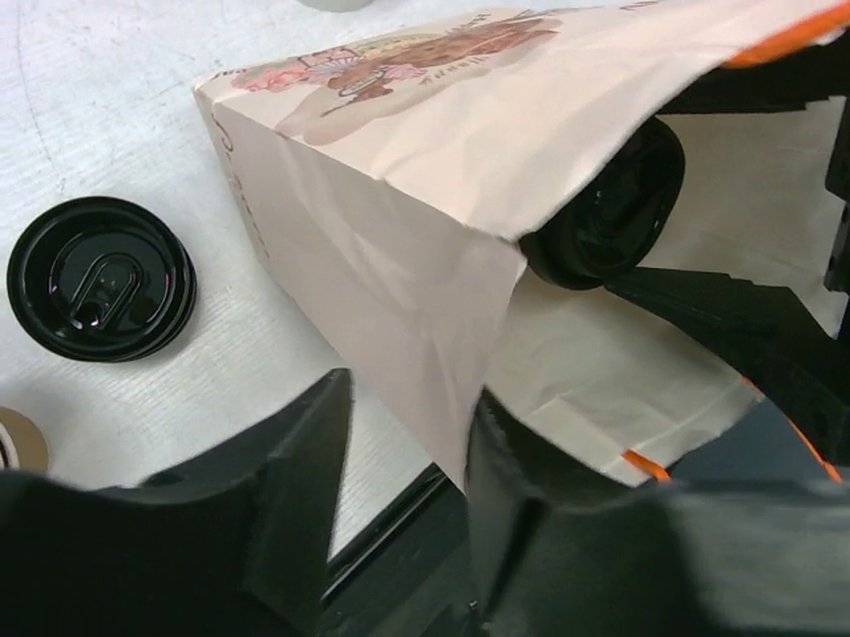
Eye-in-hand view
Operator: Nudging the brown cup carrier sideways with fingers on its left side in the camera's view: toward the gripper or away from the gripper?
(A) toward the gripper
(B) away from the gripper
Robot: A
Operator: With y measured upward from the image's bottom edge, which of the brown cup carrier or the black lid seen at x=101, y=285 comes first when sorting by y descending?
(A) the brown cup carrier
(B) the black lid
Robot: B
